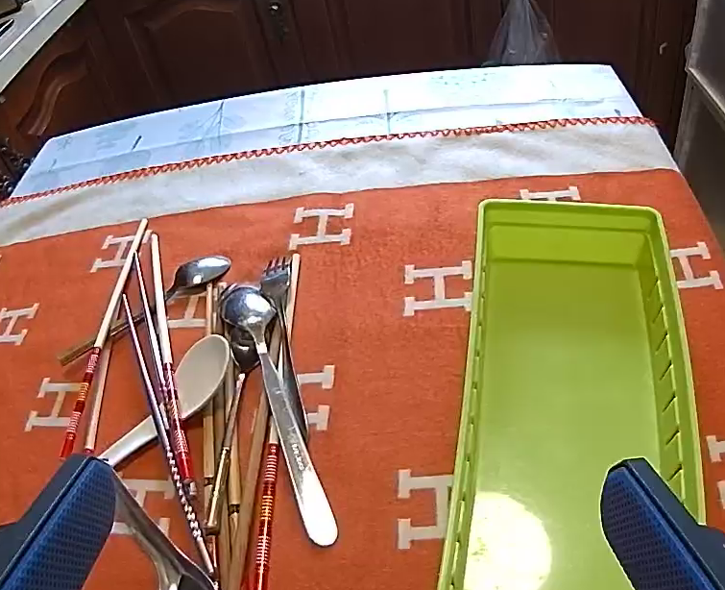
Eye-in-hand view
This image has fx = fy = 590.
Between the surface at [462, 87] and the surface at [41, 67], the more distant from the lens is the surface at [41, 67].
The distance from the camera to the surface at [253, 559] is 28.5 centimeters.
Along the camera's viewing axis, the surface at [152, 0] is 91.8 centimeters out.
The real-world distance between the surface at [621, 125] and the surface at [41, 67] is approximately 80.7 centimeters.
In the real scene, the surface at [152, 0] and the surface at [253, 559] are separated by 97.2 centimeters, point to point.
The estimated depth of the surface at [283, 7] from the camera is 93.9 centimeters.
The surface at [621, 125] and the surface at [424, 383] differ in depth, and the closer of them is the surface at [424, 383].
